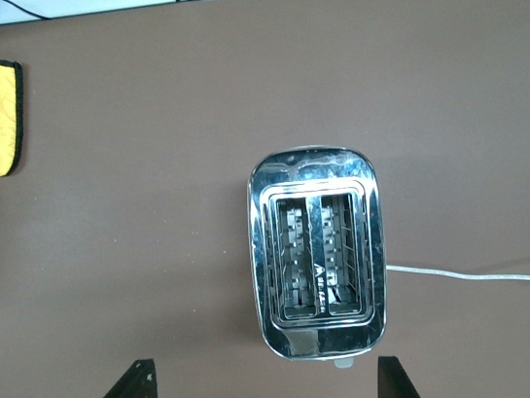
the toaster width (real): 15.4cm
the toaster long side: 24.6cm
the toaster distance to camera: 43.5cm
